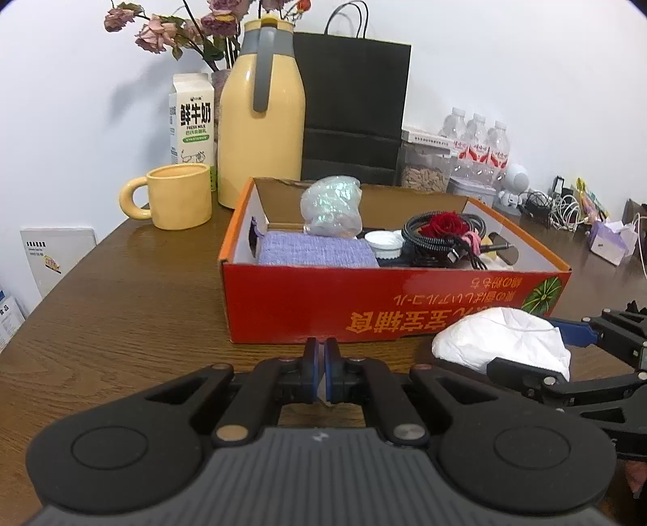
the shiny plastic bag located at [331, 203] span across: 2.1 inches.
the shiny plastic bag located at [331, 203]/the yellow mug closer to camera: The shiny plastic bag.
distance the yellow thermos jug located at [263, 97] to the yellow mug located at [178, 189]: 6.6 inches.
